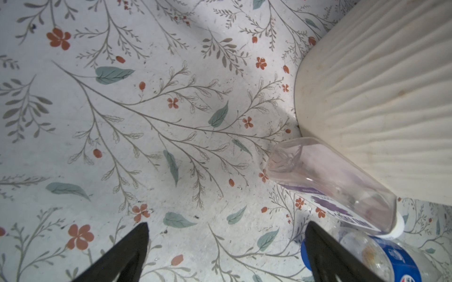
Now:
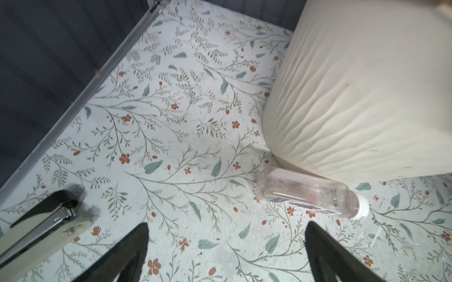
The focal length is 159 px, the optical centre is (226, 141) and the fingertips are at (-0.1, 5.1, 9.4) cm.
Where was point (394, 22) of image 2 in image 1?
out of view
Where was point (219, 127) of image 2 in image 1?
[237, 56]
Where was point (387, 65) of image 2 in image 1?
out of view
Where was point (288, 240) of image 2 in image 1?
[288, 239]
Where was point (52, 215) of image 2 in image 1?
out of view
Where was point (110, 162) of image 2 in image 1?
[25, 34]
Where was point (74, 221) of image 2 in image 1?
out of view
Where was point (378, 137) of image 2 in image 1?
out of view
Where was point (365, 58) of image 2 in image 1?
out of view
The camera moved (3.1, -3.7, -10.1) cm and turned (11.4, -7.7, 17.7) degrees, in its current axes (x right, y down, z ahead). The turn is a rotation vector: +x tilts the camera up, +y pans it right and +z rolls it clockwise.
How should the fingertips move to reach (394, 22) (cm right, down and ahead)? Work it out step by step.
Same point in image 1: out of view, so can't triangulate
Depth ≈ 8.8 cm
Right of the camera ≈ 9.4 cm
Down from the camera ≈ -6.2 cm
From the fingertips = (right, down, depth) - fingertips = (9.4, -6.2, 8.8) - (-0.1, 5.1, 9.4) = (9.5, -11.3, -0.6) cm
Between the fingers? no
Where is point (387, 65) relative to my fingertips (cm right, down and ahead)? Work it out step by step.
Same point in image 1: out of view, so can't triangulate
Depth ≈ 10.0 cm
Right of the camera ≈ 10.2 cm
Down from the camera ≈ -4.5 cm
From the fingertips = (right, down, depth) - fingertips = (10.2, -4.5, 10.0) - (-0.1, 5.1, 9.4) = (10.3, -9.6, 0.6) cm
Between the fingers? no
